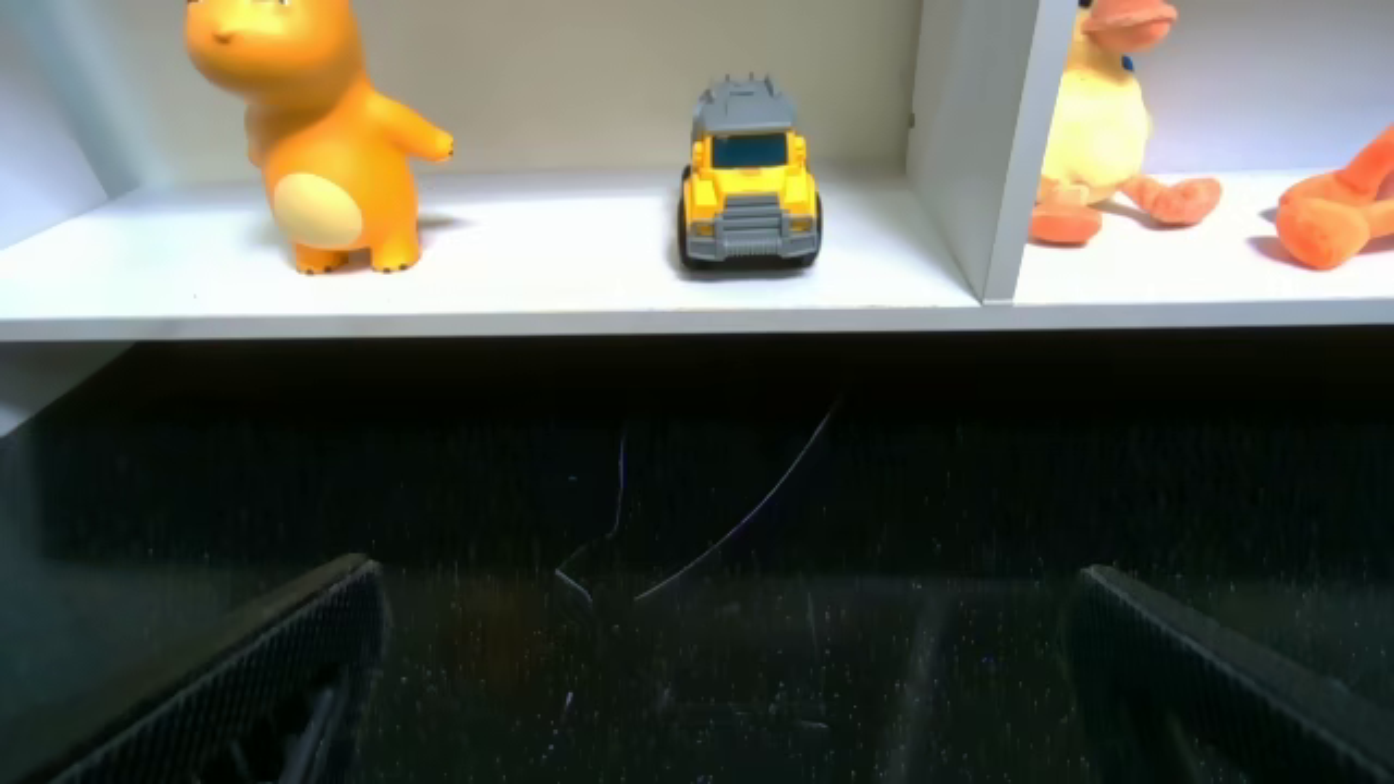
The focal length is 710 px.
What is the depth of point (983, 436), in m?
0.363
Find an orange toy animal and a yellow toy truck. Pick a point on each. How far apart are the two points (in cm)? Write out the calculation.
Orange toy animal: pixel (1334, 214), depth ≈ 28.4 cm
Yellow toy truck: pixel (752, 205), depth ≈ 28.9 cm
Difference in the image plane ≈ 23.6 cm
Depth difference = 28.9 − 28.4 = 0.5 cm
Straight-line distance = √(difference in the image plane² + depth difference²) = √(23.6² + 0.5²) = 23.6 cm
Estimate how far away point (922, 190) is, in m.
0.379
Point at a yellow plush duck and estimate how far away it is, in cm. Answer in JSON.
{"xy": [1101, 127], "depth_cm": 32.6}
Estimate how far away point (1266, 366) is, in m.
0.403
